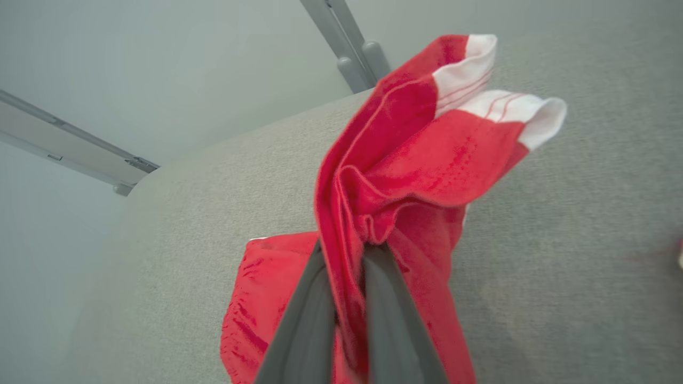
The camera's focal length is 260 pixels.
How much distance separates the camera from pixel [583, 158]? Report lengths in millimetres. 185 millimeters
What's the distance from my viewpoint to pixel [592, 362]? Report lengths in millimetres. 137 millimeters
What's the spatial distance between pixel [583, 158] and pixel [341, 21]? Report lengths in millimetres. 501 millimeters
